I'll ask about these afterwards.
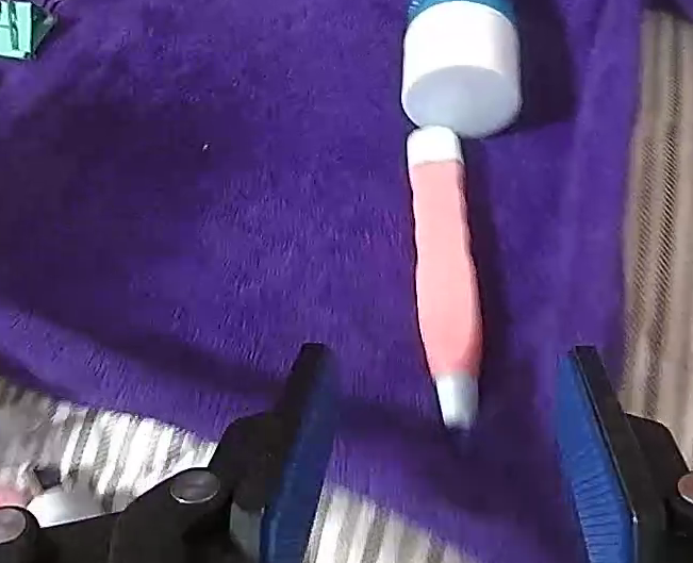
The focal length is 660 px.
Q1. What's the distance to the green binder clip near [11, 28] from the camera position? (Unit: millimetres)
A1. 266 millimeters.

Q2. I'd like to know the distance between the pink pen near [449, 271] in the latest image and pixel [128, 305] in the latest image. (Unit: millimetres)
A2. 103 millimeters.

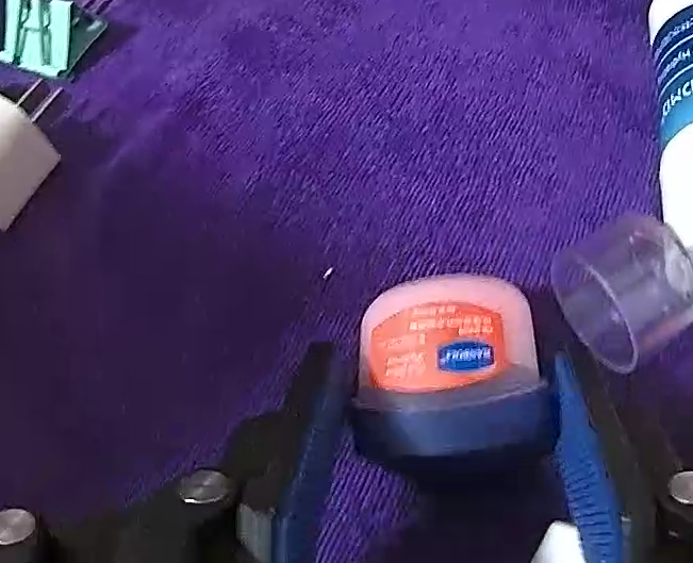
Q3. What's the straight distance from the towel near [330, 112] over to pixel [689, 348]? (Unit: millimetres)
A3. 108 millimeters.

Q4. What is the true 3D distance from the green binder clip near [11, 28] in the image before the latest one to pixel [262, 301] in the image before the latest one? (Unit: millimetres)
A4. 197 millimeters.

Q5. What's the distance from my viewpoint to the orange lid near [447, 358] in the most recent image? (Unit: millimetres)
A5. 112 millimeters.

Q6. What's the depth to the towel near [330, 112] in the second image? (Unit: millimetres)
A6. 171 millimeters.

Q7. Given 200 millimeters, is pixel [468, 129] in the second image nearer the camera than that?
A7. Yep.

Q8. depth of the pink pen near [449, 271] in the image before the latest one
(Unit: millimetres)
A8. 173 millimeters.

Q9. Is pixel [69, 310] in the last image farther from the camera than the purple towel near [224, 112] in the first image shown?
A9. Nope.

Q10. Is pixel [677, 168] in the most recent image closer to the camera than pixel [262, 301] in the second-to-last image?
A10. Yep.

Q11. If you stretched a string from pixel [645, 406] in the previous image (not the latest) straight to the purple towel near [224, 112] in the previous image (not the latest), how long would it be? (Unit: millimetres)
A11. 171 millimeters.

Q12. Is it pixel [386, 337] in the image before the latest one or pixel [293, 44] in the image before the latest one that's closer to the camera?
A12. Pixel [386, 337] in the image before the latest one.

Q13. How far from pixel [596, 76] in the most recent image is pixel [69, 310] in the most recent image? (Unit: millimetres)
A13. 152 millimeters.

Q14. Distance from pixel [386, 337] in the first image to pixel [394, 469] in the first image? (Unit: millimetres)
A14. 42 millimeters.

